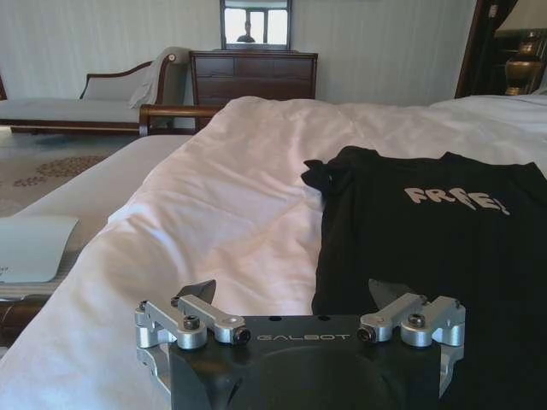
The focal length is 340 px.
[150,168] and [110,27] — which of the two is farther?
[110,27]

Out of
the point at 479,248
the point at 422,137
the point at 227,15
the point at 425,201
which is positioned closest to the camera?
the point at 479,248

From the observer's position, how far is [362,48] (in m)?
3.398

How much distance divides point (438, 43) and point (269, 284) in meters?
3.870

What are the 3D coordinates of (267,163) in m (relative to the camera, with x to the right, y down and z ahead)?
(-0.015, -0.098, 0.726)

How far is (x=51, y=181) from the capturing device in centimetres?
233.0

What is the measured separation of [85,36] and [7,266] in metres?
3.568

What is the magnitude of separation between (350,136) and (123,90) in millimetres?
3167

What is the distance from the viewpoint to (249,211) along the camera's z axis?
50.2 cm

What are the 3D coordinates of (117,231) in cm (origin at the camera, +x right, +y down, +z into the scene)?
(-17.7, 2.5, 37.8)

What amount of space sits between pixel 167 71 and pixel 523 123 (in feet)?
8.465

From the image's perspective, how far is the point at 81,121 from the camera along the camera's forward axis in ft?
9.718

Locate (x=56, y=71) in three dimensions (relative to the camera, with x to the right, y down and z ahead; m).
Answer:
(-2.256, -1.426, 3.453)

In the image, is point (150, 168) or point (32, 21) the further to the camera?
point (32, 21)

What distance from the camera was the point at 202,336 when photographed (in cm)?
12.6

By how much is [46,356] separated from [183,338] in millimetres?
164

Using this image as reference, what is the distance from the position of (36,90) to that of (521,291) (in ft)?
14.515

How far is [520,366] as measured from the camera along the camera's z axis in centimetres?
26.6

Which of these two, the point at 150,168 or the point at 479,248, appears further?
the point at 150,168

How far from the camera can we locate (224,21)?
3.250 m

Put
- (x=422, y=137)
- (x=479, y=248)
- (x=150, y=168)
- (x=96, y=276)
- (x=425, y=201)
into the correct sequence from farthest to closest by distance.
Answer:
(x=150, y=168) > (x=422, y=137) > (x=425, y=201) > (x=479, y=248) > (x=96, y=276)

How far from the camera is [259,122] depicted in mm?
1150

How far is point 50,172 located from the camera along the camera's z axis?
98.13 inches
